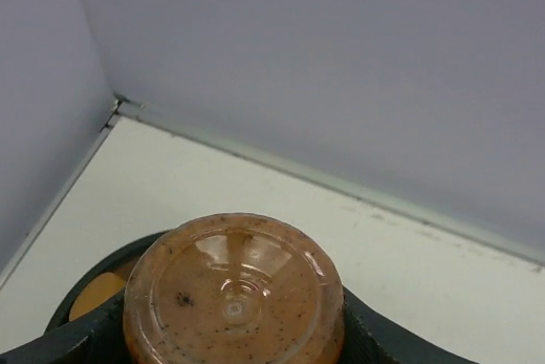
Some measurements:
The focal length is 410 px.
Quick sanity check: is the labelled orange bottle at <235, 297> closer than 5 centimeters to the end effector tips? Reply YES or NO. YES
